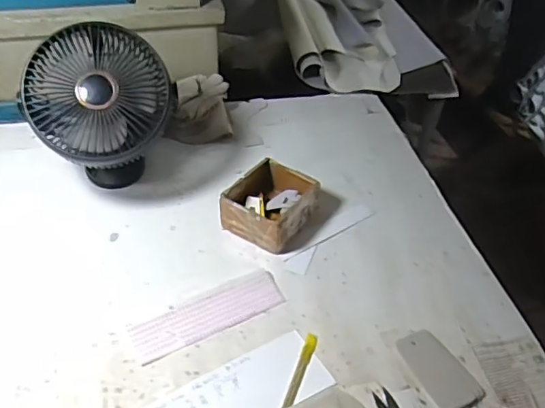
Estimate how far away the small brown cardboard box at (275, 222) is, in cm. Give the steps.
Edge pixels: (223, 191), (299, 230)
Actual size ≈ 13.2 cm
Size in pixels = sqrt((299 - 223)^2 + (230 - 191)^2) = 85 px
Focal length ≈ 540 px
Distance from the camera = focal length * actual size / size in pixels = 540 * 13.2 / 85 = 83.9 cm
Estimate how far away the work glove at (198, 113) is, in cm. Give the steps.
Edge pixels: (199, 74), (198, 144)
Actual size ≈ 12.6 cm
Size in pixels = sqrt((199 - 198)^2 + (144 - 74)^2) = 70 px
Distance from the camera = focal length * actual size / size in pixels = 540 * 12.6 / 70 = 97.2 cm
